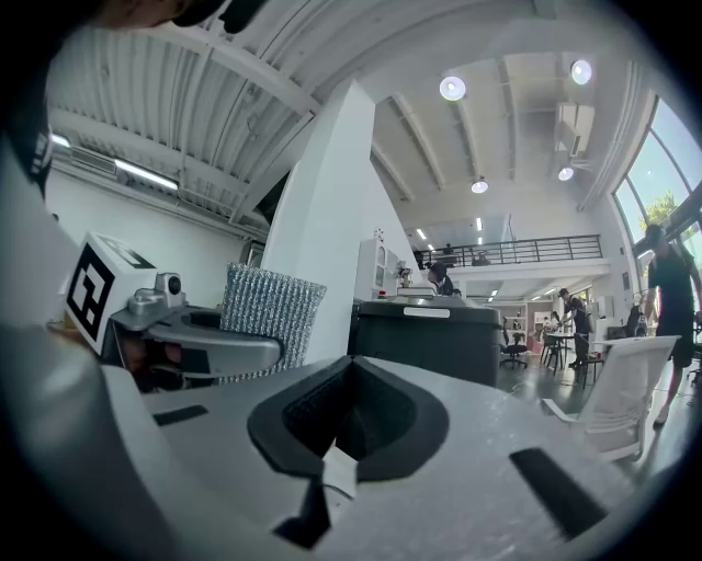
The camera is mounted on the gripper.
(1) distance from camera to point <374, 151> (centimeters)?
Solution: Roughly 374.1 cm.
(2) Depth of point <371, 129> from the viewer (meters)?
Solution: 0.790 m from the camera.
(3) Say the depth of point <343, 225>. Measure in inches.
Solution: Looks like 22.2 in.
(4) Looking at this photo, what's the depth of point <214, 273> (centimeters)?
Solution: Estimated at 293.6 cm.
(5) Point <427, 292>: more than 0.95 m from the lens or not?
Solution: no
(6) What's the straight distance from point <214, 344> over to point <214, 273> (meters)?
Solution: Roughly 4.096 m in a straight line.
